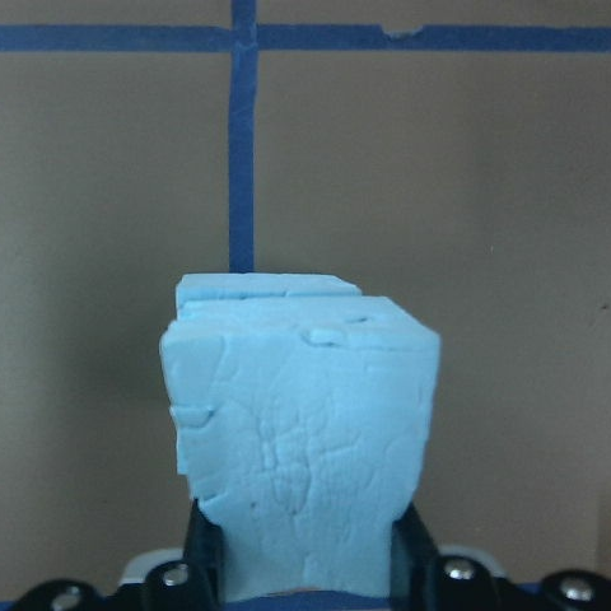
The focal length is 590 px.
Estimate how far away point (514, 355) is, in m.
0.250
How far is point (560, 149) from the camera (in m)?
0.239
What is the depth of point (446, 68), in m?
0.233
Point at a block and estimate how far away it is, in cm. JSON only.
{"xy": [302, 395], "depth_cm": 13.6}
